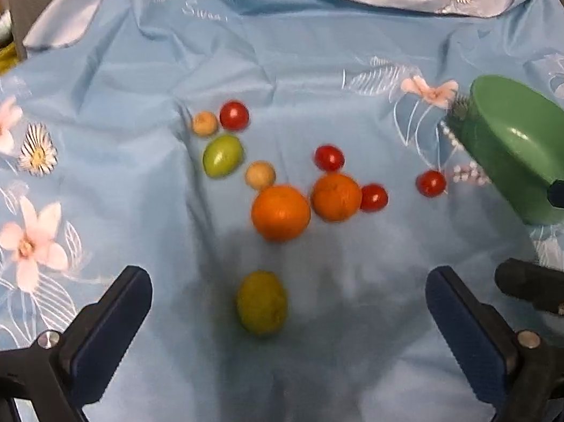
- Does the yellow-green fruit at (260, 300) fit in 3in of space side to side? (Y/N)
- Y
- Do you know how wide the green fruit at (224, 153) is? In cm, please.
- 4.1cm
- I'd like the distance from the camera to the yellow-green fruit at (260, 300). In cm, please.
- 20.1cm
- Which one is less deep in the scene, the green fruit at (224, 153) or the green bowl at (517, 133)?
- The green fruit
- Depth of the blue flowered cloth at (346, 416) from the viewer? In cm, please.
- 16.3cm
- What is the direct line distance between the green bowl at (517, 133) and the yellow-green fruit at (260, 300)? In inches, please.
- 16.4in
